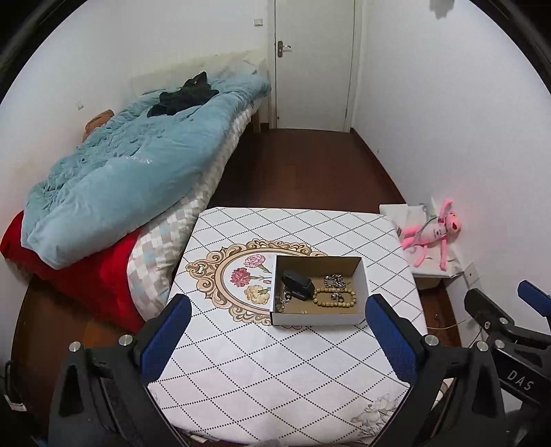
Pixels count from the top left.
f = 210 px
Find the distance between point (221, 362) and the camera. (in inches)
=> 12.6 inches.
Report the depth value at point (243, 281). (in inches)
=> 17.3 inches.
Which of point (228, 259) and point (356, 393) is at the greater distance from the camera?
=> Point (228, 259).
